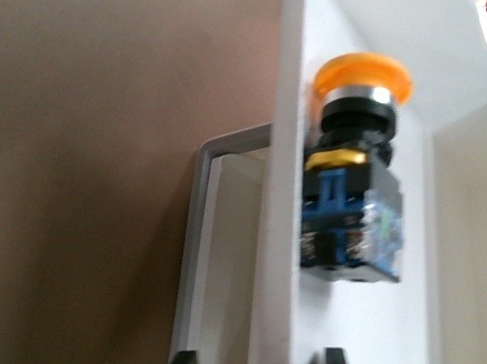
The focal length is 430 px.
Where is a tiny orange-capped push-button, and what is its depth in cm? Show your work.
Position in the image: (370, 69)
Endpoints: (316, 73), (411, 80)
Span in the image = √((411 − 316)² + (80 − 73)²) = 95 px
Physical span ≈ 4.4 cm
Distance = focal length × physical span / span in the image = 430 × 4.4 / 95 = 19.9 cm
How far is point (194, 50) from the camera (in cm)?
42.9
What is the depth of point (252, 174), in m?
0.411
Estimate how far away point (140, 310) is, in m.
0.341
